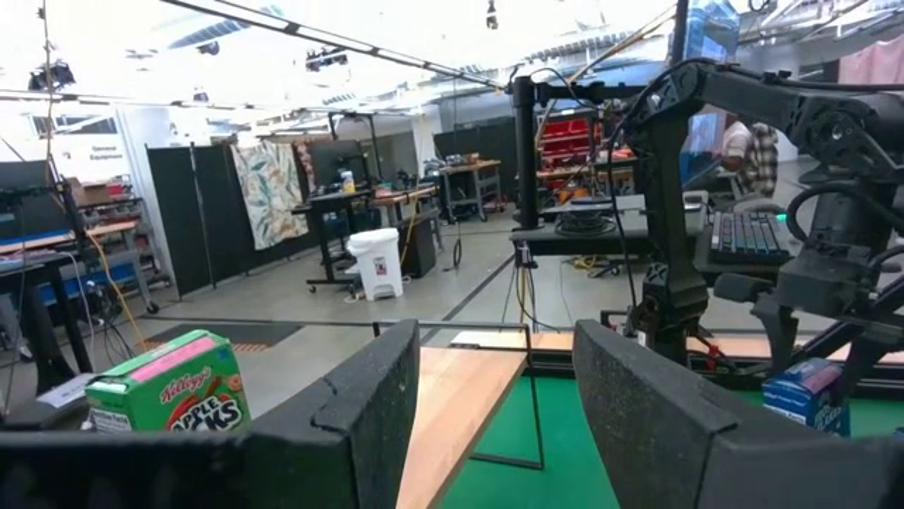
Sliding the blue box at (795, 389) straight sideways out of the frame, which way is the shorter trip, left or right?
right
Hit the green printed cardboard cereal box at (174, 389) sideways toward the farthest side edge of the frame. Which way is that, left or right?
right
Cropping away the half of the image without the part of the blue box at (795, 389), which half would be kept, right or left?
right
